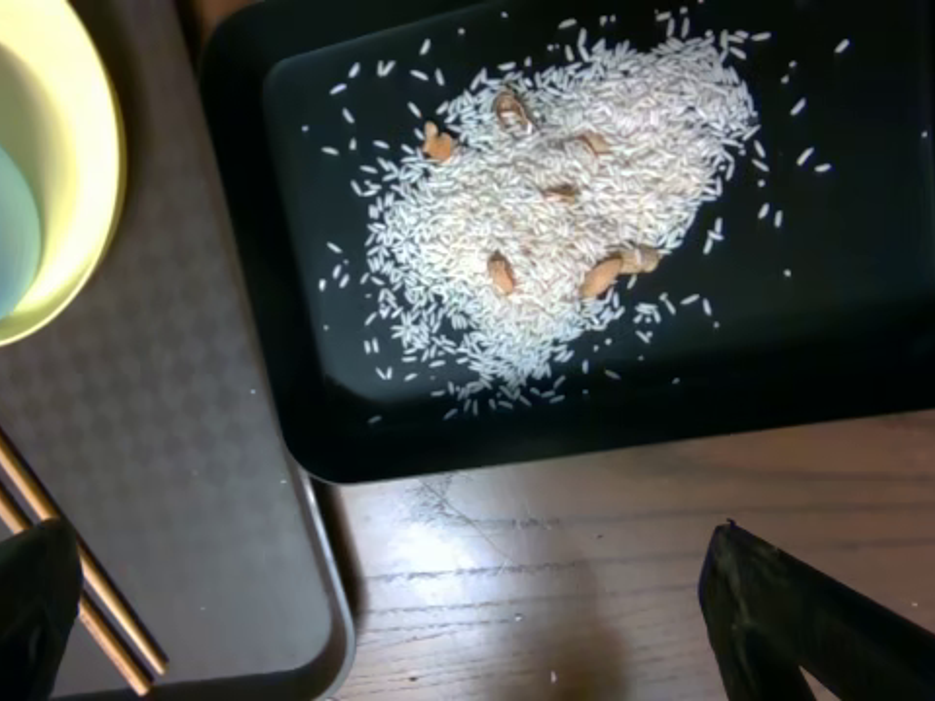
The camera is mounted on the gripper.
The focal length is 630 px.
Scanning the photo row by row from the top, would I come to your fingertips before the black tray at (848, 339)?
No.
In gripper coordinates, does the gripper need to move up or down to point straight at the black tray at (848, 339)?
Go down.
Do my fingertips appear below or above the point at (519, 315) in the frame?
The fingertips appear below the point at (519, 315) in the frame.
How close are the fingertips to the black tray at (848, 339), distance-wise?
Around 0.246 meters to the black tray.
